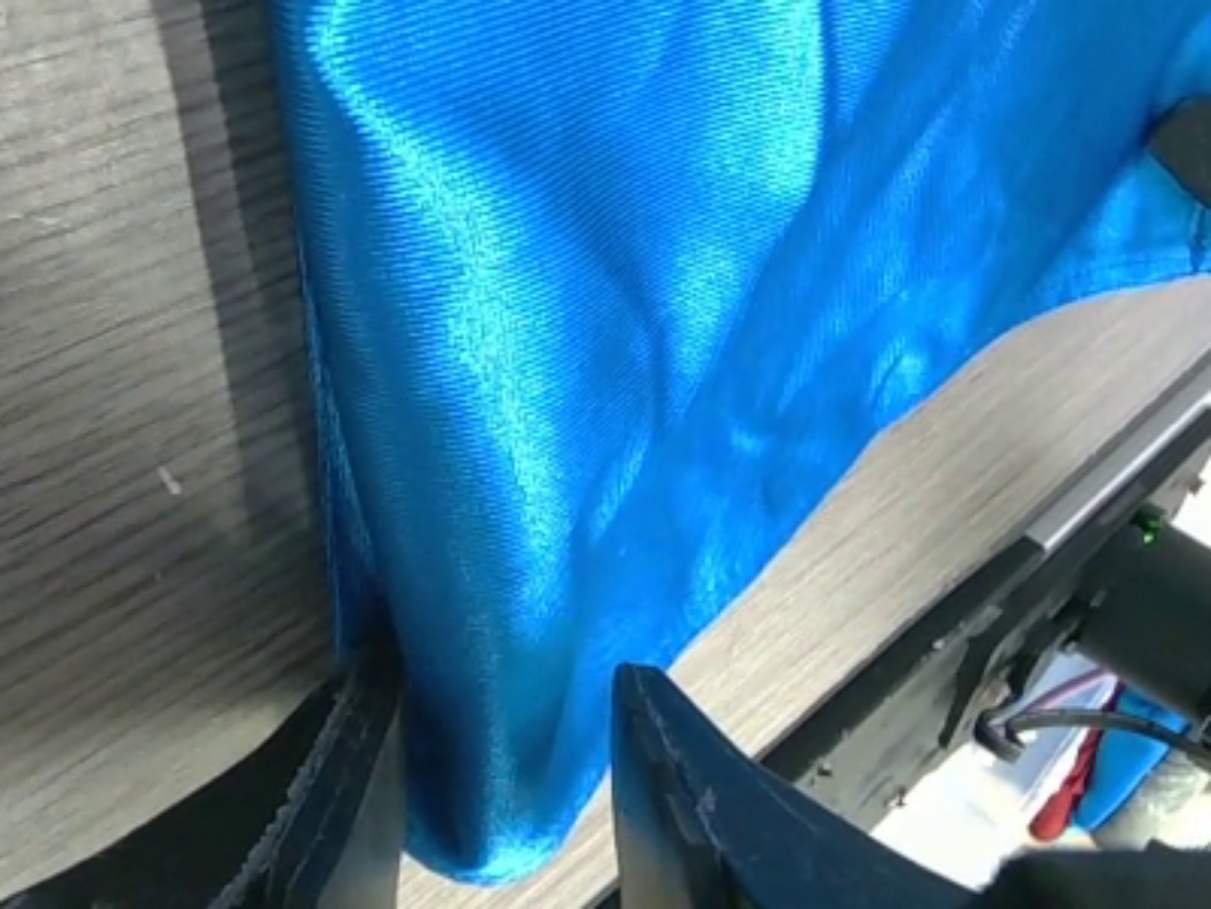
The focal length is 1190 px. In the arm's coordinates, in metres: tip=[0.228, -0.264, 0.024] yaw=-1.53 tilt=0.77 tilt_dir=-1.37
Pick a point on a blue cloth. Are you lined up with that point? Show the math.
Blue cloth: pixel (712, 110)
Spot straight below the gripper: (503, 673)
Error right in the image: about 0.040 m
Error up in the image: about 0.057 m
Image right, in the arm's axes = (cos(yaw), sin(yaw)) = (cos(-1.53), sin(-1.53)) = (0.041, -0.999)
Image up, in the arm's axes = (-sin(yaw), cos(yaw)) = (0.999, 0.041)
Move = error right * image right + error up * image up = 0.040 * (0.041, -0.999) + 0.057 * (0.999, 0.041) = (0.059, -0.038) m
Goal = tip + move = (0.228, -0.264) + (0.059, -0.038) = (0.287, -0.302) m
Length of the move = sqrt(0.059^2 + (-0.038)^2) = 0.070 m
Lined up (within 0.02 m)? 0.070 >= 0.02, so no
